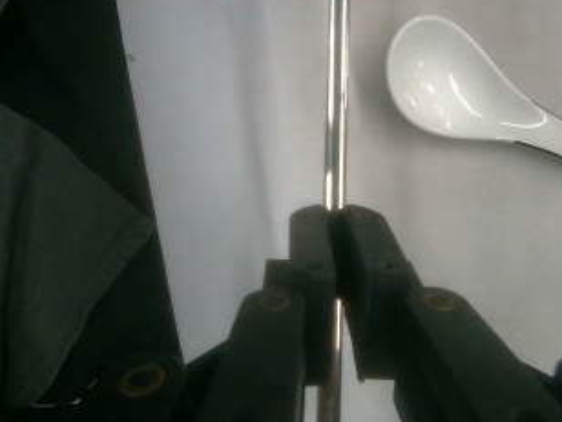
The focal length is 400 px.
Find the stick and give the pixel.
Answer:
(334, 101)

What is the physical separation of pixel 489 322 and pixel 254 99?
144 millimetres

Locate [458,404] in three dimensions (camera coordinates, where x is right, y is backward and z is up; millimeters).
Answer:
(23, -51, -25)

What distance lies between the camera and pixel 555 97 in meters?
0.17

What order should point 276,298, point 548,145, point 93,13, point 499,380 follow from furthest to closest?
point 93,13 → point 548,145 → point 276,298 → point 499,380

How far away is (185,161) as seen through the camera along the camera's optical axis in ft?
0.55

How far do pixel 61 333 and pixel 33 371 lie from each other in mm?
33

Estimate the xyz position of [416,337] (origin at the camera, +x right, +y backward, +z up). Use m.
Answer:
(0.023, -0.065, -0.021)

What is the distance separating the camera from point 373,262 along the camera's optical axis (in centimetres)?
7.7

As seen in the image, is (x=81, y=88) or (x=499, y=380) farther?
(x=81, y=88)

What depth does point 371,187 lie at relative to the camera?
6.72 inches

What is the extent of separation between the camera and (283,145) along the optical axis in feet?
0.55

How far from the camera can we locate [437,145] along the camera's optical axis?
6.71 inches

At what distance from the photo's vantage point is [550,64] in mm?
170

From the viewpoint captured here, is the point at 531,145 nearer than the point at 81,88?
Yes

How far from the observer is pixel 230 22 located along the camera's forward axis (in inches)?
6.51

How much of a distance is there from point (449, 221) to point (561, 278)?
0.196ft

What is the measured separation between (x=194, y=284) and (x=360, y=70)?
11.5cm
